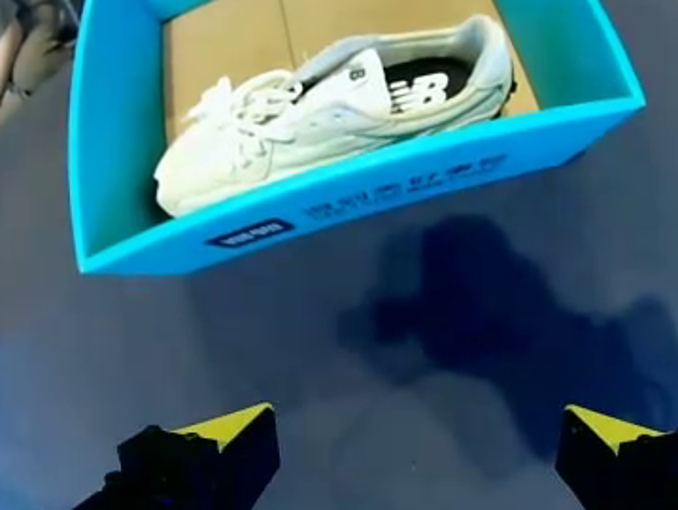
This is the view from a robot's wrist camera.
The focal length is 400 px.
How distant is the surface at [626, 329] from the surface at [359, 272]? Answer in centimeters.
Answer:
about 25.3 centimeters
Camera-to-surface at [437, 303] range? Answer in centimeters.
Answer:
about 32.3 centimeters
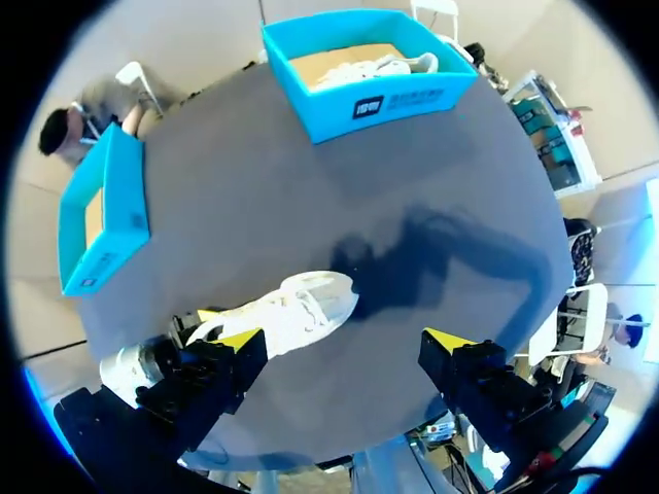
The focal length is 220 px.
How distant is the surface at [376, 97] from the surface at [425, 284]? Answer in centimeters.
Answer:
about 34.4 centimeters
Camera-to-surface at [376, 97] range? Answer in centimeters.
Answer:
about 29.1 centimeters
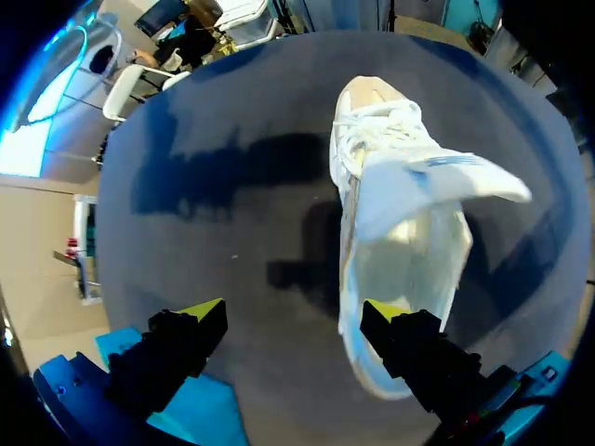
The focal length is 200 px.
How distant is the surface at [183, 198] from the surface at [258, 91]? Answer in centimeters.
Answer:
about 20.5 centimeters
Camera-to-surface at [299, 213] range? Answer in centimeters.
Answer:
about 22.2 centimeters
